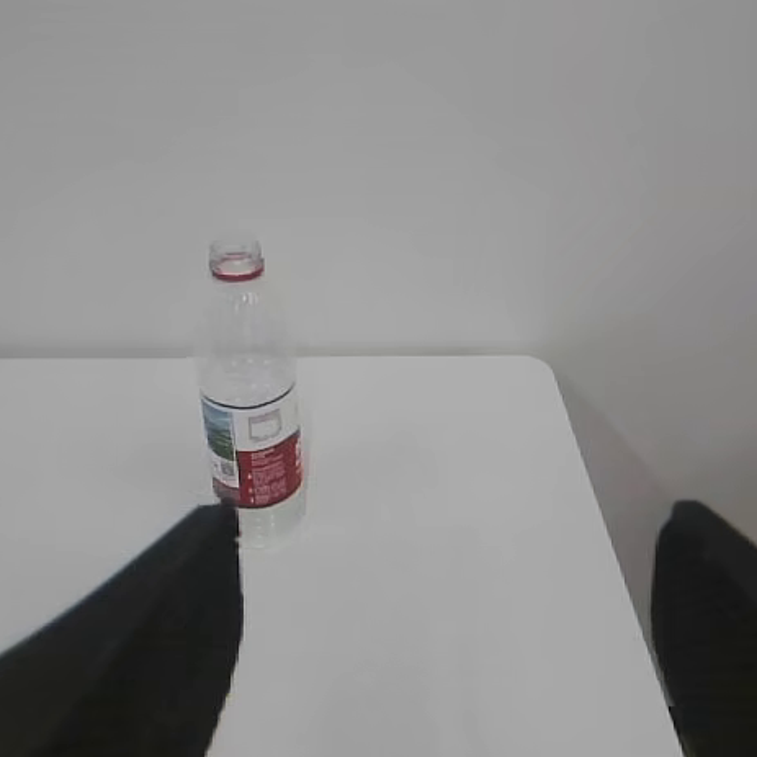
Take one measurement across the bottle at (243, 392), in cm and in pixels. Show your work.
True size ≈ 5.7 cm
Edge pixels: (202, 398), (294, 386)
Size in pixels = sqrt((294 - 202)^2 + (398 - 386)^2) = 93 px
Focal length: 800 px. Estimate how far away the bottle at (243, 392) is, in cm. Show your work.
Depth = focal length * true size / size in pixels = 800 * 5.7 / 93 = 49.0 cm
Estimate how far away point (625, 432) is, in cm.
87.0
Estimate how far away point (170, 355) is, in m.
0.77
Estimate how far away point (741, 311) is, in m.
0.78
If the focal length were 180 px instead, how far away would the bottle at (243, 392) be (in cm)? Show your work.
Depth = focal length * true size / size in pixels = 180 * 5.7 / 93 = 11.0 cm
